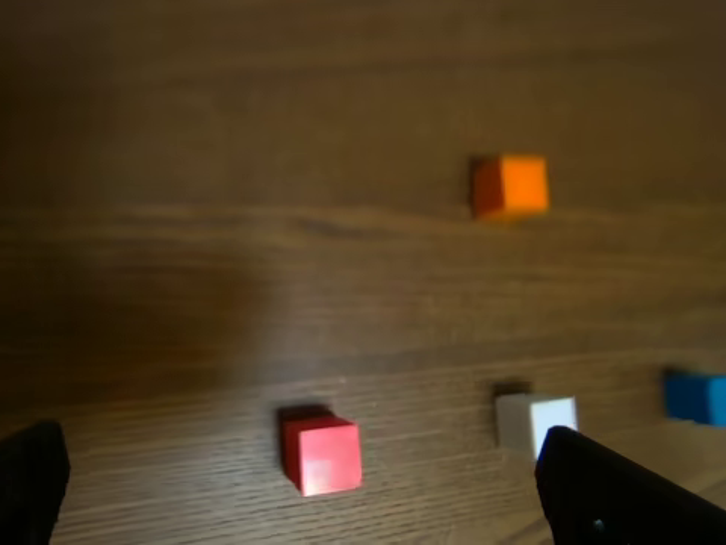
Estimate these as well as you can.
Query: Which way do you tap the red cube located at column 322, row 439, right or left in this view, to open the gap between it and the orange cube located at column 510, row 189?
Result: Left.
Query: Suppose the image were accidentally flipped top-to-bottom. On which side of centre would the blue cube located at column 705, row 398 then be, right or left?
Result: Right.
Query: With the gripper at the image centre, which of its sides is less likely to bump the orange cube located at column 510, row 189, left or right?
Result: Left.
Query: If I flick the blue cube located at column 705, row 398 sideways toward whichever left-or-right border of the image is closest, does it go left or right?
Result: Right.
